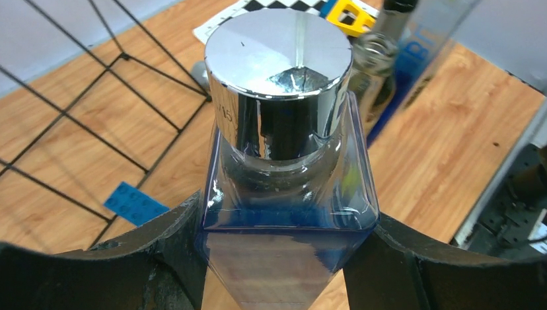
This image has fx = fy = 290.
Which one is closer to the lens, the surface at [72, 219] or the surface at [228, 205], in this image?

The surface at [228, 205], by the look of it.

Which one is closer to the lens, the surface at [340, 151] or the surface at [337, 104], in this image?

The surface at [337, 104], by the look of it.

Which one is closer to the lens, the surface at [97, 149] or the surface at [345, 148], in this image?

The surface at [345, 148], by the look of it.

Guess how far the surface at [335, 83] is from the lens.

6.6 cm, roughly.

What is the Euclidean distance between the surface at [345, 148] and the surface at [340, 151]?

Straight line: 0.3 cm.

Please compute the straight-line distance between the surface at [228, 205] and the surface at [72, 219].

Just about 44.6 cm.

